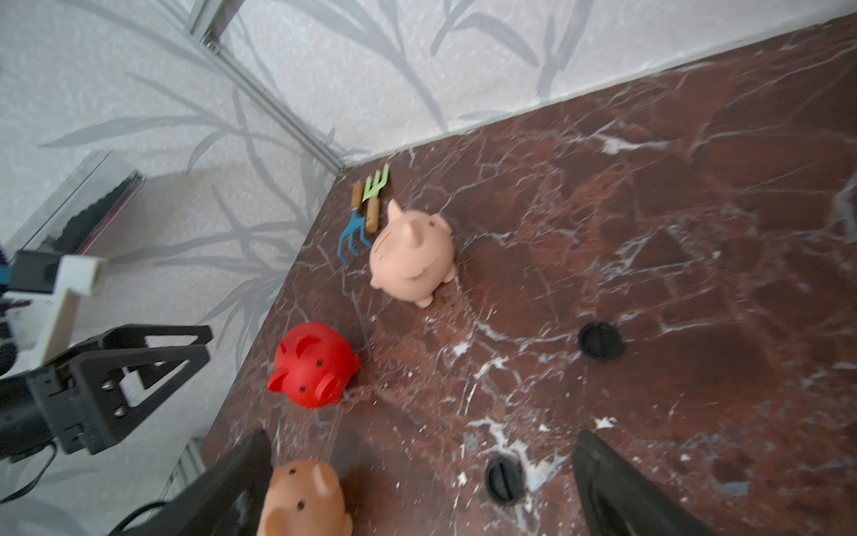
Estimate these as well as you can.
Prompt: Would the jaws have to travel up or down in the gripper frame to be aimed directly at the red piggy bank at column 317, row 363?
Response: down

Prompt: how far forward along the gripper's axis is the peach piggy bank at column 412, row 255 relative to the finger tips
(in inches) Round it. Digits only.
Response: 11

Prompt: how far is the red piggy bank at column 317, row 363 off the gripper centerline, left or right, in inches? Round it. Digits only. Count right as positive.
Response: -5

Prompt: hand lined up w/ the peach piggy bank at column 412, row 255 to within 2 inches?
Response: No

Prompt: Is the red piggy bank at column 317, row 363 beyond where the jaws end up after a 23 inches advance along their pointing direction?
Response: No

